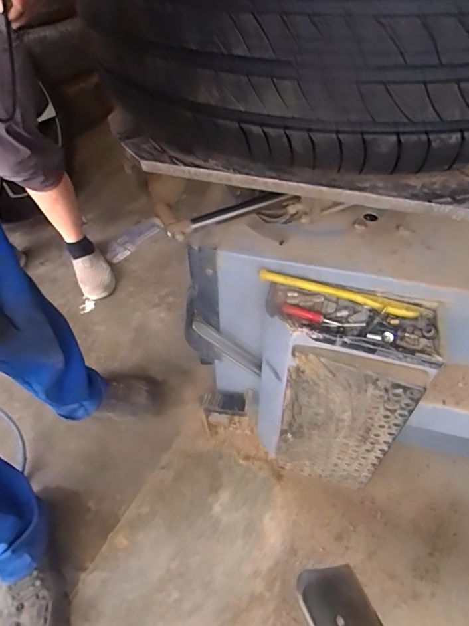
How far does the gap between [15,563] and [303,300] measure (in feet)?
2.185

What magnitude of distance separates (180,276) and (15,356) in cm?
73.5

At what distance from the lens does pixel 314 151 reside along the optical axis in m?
0.355

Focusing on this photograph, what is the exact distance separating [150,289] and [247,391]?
1.766 ft

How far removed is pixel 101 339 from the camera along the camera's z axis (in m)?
1.160

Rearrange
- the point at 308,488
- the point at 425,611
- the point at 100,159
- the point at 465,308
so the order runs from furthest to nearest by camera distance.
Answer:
1. the point at 100,159
2. the point at 308,488
3. the point at 425,611
4. the point at 465,308

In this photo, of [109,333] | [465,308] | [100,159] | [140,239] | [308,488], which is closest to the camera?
[465,308]

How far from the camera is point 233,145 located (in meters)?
0.379

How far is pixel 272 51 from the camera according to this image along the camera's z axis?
302 millimetres

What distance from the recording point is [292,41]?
0.295 m

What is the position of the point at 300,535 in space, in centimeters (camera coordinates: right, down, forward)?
(13.1, 44.2, 81.7)

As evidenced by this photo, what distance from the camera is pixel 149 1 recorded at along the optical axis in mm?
320

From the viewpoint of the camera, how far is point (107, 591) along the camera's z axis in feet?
2.501

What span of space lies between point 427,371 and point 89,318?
947mm

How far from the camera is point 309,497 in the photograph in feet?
2.862

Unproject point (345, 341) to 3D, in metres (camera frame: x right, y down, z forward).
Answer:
(0.150, 0.038, 0.558)

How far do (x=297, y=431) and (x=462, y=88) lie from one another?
22.45 inches

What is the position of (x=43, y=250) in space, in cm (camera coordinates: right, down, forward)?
(-65.8, -21.4, 142.0)

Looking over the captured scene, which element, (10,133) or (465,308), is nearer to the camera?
(465,308)

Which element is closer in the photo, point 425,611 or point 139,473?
point 425,611

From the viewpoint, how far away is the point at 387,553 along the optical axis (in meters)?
0.794

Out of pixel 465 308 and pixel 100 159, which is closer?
pixel 465 308

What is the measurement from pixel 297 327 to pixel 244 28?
362 mm
